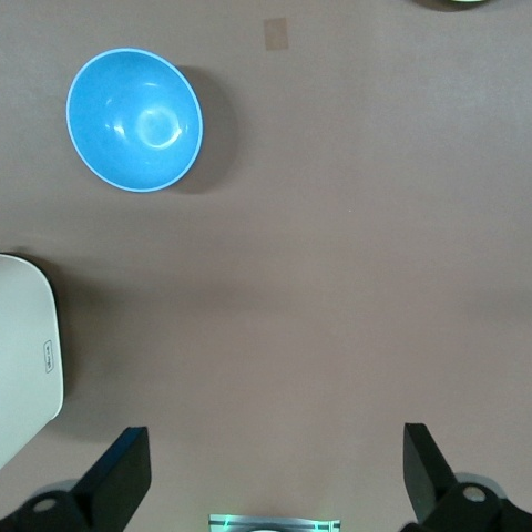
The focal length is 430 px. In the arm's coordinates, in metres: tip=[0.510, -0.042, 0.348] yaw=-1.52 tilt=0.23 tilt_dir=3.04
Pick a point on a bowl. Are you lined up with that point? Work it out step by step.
Bowl: pixel (133, 111)
Spot straight below the gripper: (306, 231)
Error right in the image ~ -0.182 m
Error up in the image ~ 0.136 m
Image right, in the arm's axes = (cos(yaw), sin(yaw)) = (cos(-1.52), sin(-1.52)) = (0.051, -0.999)
Image up, in the arm's axes = (-sin(yaw), cos(yaw)) = (0.999, 0.051)
Move = error right * image right + error up * image up = -0.182 * (0.051, -0.999) + 0.136 * (0.999, 0.051) = (0.127, 0.189) m
Goal = tip + move = (0.510, -0.042) + (0.127, 0.189) = (0.637, 0.147) m
Distance to move = sqrt(0.127**2 + 0.189**2) = 0.228 m
Lined up (within 0.02 m)? 0.228 >= 0.02, so no
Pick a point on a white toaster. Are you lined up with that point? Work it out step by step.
White toaster: pixel (6, 376)
Spot straight below the gripper: (306, 231)
Error right in the image ~ -0.308 m
Error up in the image ~ -0.121 m
Image right, in the arm's axes = (cos(yaw), sin(yaw)) = (cos(-1.52), sin(-1.52)) = (0.051, -0.999)
Image up, in the arm's axes = (-sin(yaw), cos(yaw)) = (0.999, 0.051)
Move = error right * image right + error up * image up = -0.308 * (0.051, -0.999) + (-0.121) * (0.999, 0.051) = (-0.137, 0.302) m
Goal = tip + move = (0.510, -0.042) + (-0.137, 0.302) = (0.373, 0.260) m
Distance to move = sqrt((-0.137)**2 + 0.302**2) = 0.332 m
Lined up (within 0.02 m)? 0.332 >= 0.02, so no
